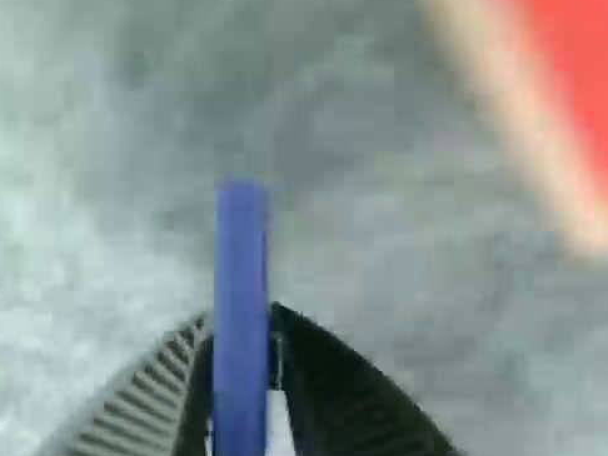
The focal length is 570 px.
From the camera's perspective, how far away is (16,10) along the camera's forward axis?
10.0 centimetres

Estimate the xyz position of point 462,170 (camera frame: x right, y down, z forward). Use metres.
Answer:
(0.034, -0.012, 0.126)

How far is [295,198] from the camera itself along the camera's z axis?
0.126 meters

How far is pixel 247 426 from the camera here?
113mm

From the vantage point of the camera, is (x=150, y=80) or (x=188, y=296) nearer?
(x=150, y=80)

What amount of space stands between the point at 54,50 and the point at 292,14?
44 millimetres

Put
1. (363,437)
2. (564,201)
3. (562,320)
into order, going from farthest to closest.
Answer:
(562,320), (564,201), (363,437)

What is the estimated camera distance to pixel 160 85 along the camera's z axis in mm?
109

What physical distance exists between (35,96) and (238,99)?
0.039m

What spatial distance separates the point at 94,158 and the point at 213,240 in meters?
0.031

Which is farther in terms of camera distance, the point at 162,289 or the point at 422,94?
the point at 162,289

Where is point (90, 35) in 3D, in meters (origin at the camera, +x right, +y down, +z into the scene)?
(-0.038, -0.035, 0.102)

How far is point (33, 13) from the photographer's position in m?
0.100

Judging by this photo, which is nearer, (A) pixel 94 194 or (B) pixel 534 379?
(A) pixel 94 194

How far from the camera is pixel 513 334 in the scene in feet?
0.507

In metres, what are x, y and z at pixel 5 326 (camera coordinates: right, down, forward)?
(-0.075, 0.025, 0.140)

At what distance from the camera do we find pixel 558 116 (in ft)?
0.381

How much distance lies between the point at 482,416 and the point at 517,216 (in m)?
0.070

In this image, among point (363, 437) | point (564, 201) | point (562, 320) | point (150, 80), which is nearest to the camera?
point (363, 437)

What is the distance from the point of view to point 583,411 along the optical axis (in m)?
0.174

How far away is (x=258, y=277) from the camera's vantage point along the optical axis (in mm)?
119

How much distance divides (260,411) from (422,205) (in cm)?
5.7
